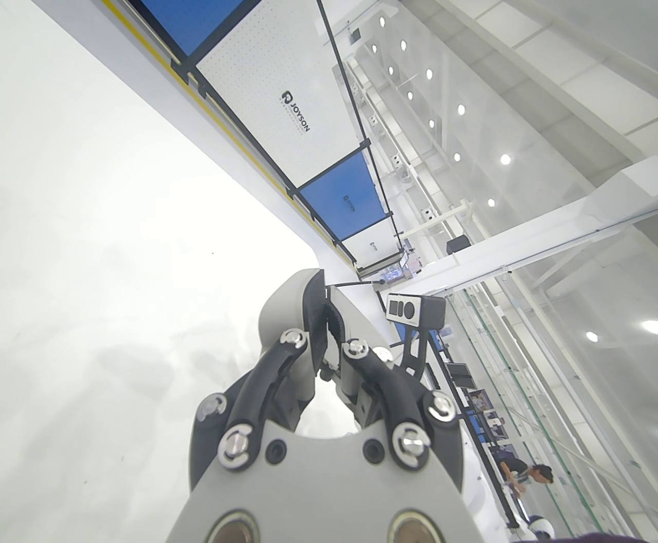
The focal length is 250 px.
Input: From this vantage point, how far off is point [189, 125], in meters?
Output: Estimated at 1.454 m.
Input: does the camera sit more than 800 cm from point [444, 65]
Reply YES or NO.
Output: NO
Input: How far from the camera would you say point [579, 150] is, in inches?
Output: Roughly 116.3 in.
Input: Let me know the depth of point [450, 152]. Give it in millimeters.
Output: The camera is 5209 mm from point [450, 152].
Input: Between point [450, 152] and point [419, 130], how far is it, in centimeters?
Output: Roughly 113.4 cm.
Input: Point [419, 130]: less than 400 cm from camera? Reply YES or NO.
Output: NO
